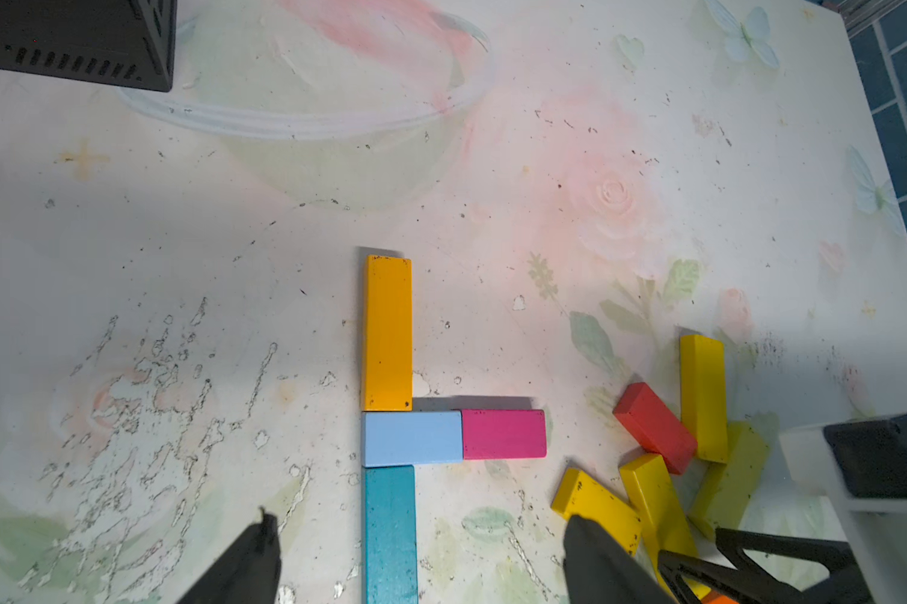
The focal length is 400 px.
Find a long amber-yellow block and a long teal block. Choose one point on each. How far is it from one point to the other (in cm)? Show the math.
Long amber-yellow block: pixel (385, 331), depth: about 24.5 cm
Long teal block: pixel (391, 542), depth: about 22.4 cm
Offset in the image plane: about 10.7 cm
Depth offset = 24.5 - 22.4 = 2.1 cm
Straight-line distance = sqrt(offset in the image plane^2 + depth offset^2) = sqrt(10.7^2 + 2.1^2) = 10.9 cm
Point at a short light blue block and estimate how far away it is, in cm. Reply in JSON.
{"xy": [412, 438], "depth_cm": 23.7}
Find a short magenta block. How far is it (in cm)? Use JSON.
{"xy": [503, 434], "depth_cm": 25.5}
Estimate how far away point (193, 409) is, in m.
0.220
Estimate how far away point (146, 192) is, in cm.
23.5
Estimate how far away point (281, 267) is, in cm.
24.9
